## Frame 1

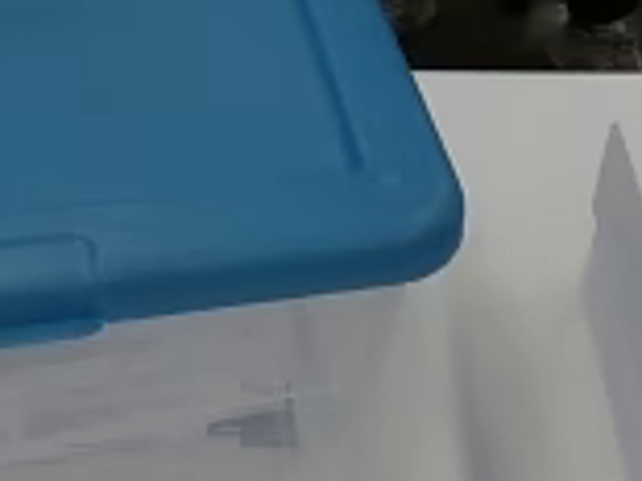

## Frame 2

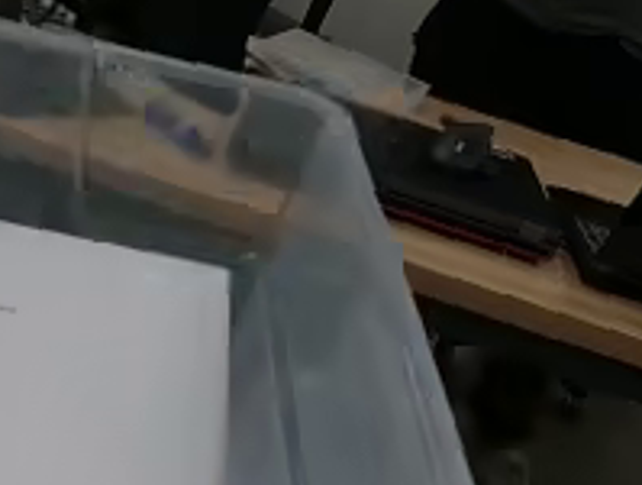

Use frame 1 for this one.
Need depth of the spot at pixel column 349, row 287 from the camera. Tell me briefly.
Depth: 349 millimetres.
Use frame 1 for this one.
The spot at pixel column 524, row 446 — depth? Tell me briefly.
I'd estimate 573 millimetres.
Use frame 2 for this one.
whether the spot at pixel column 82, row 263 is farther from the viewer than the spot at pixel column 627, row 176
Nope
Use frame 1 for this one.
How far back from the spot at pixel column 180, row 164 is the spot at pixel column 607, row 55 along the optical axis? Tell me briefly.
Close to 1717 millimetres.
